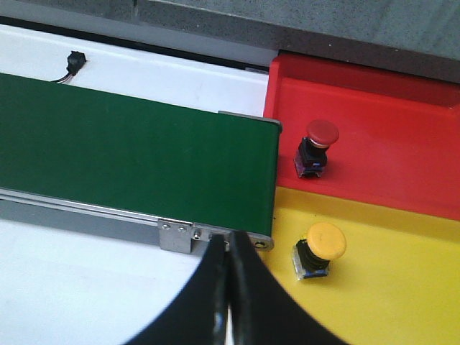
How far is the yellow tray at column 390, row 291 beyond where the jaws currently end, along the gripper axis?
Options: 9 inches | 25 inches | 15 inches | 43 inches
9 inches
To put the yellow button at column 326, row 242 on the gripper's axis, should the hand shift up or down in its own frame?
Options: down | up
down
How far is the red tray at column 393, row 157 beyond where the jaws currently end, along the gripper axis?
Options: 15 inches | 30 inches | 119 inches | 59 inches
15 inches
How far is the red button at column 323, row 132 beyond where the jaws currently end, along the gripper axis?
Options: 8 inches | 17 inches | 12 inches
12 inches
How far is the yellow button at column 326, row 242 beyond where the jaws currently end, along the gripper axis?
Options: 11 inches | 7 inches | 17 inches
7 inches
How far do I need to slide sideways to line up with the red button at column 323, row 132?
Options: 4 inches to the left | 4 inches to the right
4 inches to the right
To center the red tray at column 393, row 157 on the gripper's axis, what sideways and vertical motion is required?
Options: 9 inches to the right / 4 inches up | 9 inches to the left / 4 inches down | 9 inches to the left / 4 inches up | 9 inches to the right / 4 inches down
9 inches to the right / 4 inches down
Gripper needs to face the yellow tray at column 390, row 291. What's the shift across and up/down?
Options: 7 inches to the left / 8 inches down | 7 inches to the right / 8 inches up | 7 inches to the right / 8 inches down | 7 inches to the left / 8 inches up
7 inches to the right / 8 inches down
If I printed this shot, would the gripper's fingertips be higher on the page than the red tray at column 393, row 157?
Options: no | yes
no
